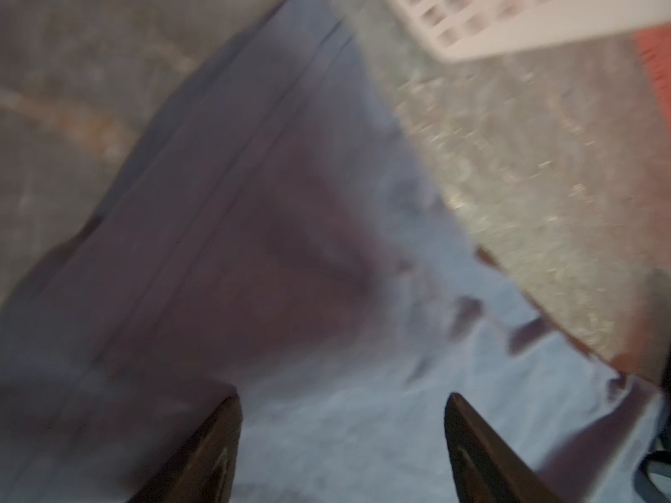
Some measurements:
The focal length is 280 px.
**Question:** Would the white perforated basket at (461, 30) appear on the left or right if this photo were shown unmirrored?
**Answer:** Right.

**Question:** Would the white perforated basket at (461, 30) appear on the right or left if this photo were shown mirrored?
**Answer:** Left.

